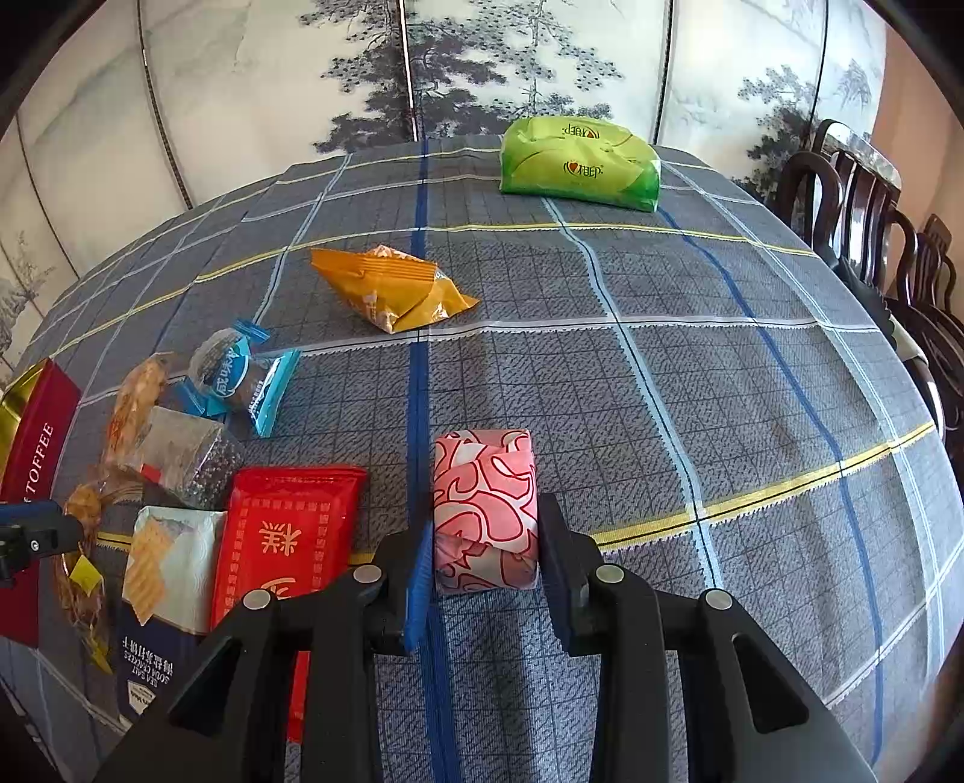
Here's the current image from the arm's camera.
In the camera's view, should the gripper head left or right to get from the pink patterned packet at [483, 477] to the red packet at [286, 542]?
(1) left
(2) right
(1)
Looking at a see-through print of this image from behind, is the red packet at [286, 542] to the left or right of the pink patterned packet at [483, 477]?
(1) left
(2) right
(2)
